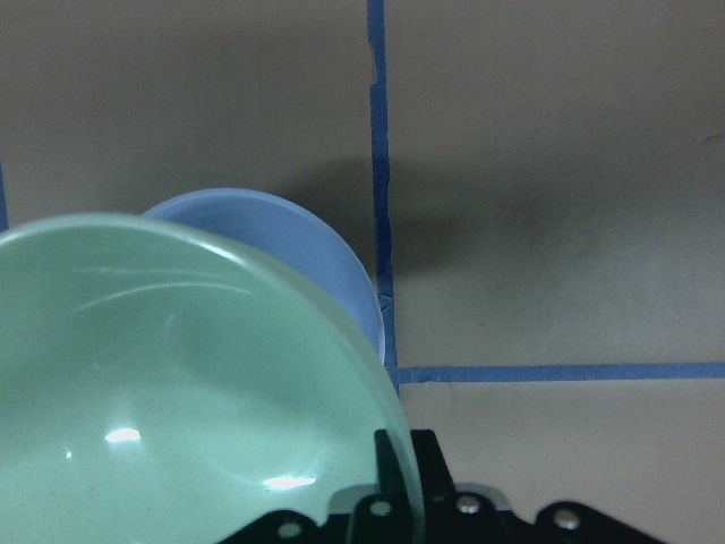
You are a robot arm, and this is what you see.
> If I'm looking through this camera, how far away is point column 308, row 312?
A) 52.4 cm
B) 17.0 cm
C) 29.9 cm
D) 91.8 cm
B)
> Point column 560, row 465 further away than point column 340, row 479?
A) No
B) Yes
B)
> Give me the range from the camera to point column 195, row 273.
A) 5.7 cm
B) 9.8 cm
C) 28.4 cm
D) 16.7 cm
D)
> Is point column 18, row 175 less than 14 cm out from the lens?
A) Yes
B) No
B)
> Compute the depth of point column 574, row 180 in camera coordinates.
A) 15.9 cm
B) 30.9 cm
B)
> Give me the range from the camera to point column 461, row 481.
A) 33.5 cm
B) 129.9 cm
C) 66.0 cm
A)
> Point column 560, row 465 is how far from point column 195, row 273?
A) 27.0 cm
B) 41.8 cm
C) 11.2 cm
D) 17.4 cm
A)
